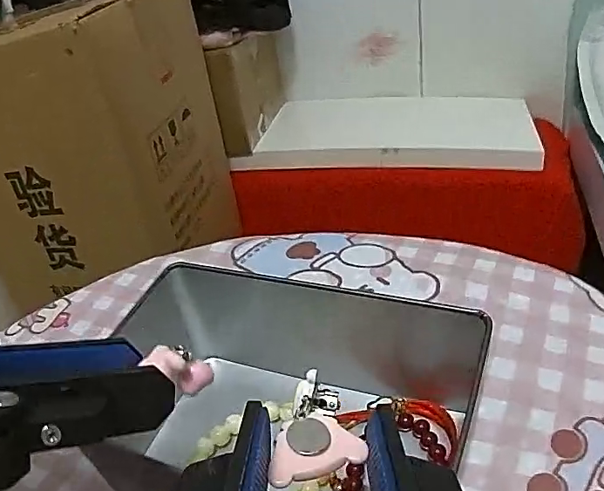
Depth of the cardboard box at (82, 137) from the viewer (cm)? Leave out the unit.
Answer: 75.9
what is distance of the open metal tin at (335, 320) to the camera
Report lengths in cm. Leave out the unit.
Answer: 22.2
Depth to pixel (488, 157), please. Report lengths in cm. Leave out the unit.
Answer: 106.6
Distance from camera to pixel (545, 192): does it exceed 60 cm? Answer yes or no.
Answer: yes
